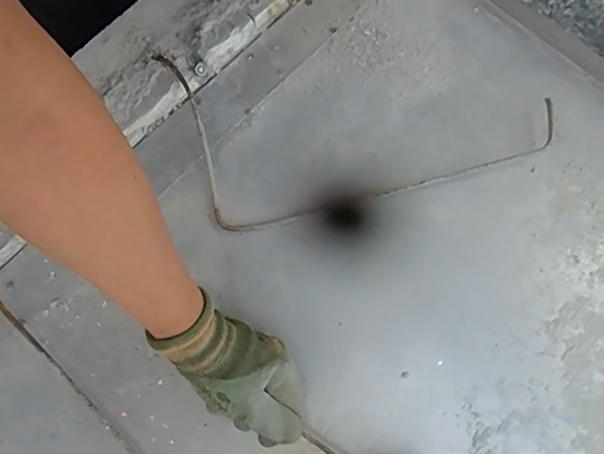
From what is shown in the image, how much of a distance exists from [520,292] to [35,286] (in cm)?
47.6

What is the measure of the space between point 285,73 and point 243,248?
0.198 m

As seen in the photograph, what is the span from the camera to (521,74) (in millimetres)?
542

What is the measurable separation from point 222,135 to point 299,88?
9.8cm

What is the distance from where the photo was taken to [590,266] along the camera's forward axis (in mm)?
492

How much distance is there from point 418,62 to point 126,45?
12.55 inches

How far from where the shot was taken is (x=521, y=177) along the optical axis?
0.515 m

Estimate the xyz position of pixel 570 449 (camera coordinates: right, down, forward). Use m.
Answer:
(0.237, 0.197, 0.450)

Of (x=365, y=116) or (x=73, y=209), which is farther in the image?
(x=365, y=116)

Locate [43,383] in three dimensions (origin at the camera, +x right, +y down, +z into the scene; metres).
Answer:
(-0.245, 0.148, 0.482)

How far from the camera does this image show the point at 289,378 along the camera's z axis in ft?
1.401

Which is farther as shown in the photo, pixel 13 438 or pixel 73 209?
pixel 13 438

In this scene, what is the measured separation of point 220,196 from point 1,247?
22.2cm

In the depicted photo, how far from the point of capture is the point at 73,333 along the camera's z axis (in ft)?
1.622

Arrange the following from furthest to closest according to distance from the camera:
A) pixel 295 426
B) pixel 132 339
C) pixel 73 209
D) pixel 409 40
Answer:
pixel 409 40 > pixel 132 339 > pixel 295 426 > pixel 73 209

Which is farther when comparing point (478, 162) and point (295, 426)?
point (478, 162)

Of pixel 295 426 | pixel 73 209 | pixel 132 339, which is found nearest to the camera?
pixel 73 209

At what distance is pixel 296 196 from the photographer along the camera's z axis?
51.4 cm

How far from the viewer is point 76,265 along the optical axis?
0.330 meters

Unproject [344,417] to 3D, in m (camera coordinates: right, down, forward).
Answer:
(0.039, 0.177, 0.472)

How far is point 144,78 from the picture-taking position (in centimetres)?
53.9

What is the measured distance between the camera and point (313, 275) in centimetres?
50.2

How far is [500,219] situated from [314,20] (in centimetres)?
29.4
